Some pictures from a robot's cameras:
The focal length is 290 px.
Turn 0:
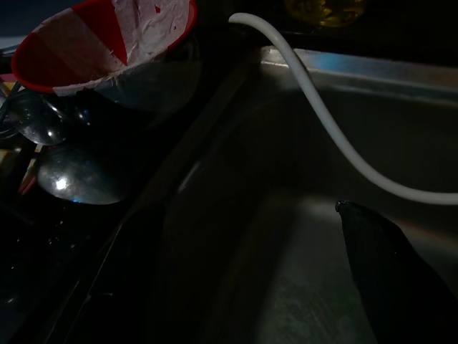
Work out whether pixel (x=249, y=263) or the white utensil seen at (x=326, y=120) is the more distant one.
The farther one is pixel (x=249, y=263).
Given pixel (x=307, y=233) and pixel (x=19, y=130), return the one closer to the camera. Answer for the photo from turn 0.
That's pixel (x=19, y=130).
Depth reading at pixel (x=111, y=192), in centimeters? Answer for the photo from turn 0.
19.3 centimetres.
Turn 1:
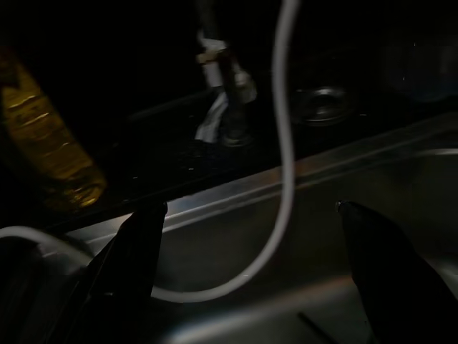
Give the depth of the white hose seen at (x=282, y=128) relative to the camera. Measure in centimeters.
Maybe 27.9 centimetres.
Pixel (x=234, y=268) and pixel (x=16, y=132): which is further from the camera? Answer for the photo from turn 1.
pixel (x=234, y=268)
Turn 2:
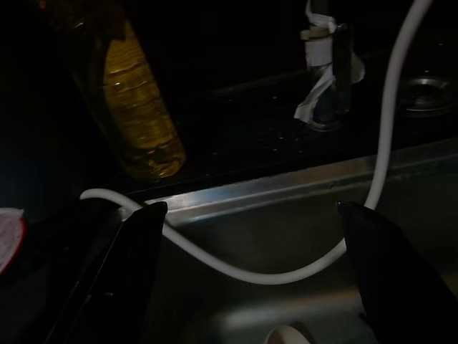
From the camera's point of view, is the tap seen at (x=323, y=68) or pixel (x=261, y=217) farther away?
It would be pixel (x=261, y=217).
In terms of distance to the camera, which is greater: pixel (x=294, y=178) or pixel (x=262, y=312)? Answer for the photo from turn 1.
That's pixel (x=262, y=312).
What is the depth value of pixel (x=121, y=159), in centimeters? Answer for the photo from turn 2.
The depth is 34.6 centimetres.
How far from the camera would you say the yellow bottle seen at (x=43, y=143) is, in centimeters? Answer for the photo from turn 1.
Somewhere near 30.4 centimetres.
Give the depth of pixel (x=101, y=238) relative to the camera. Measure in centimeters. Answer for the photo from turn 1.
Close to 31.8 centimetres.
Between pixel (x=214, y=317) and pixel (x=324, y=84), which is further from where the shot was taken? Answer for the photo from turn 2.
It would be pixel (x=214, y=317).
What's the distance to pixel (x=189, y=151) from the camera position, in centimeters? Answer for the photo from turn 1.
I'd say 35.5 centimetres.
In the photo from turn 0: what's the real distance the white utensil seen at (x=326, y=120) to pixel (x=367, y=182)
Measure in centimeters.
approx 10.6 centimetres
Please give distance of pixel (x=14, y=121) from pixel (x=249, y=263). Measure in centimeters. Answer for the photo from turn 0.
My estimate is 28.5 centimetres.
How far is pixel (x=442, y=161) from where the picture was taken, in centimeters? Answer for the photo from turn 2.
Looks like 28.6 centimetres.
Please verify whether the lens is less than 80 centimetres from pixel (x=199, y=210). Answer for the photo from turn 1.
yep
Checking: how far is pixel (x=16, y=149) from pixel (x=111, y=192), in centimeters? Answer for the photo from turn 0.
Around 7.6 centimetres, point to point.
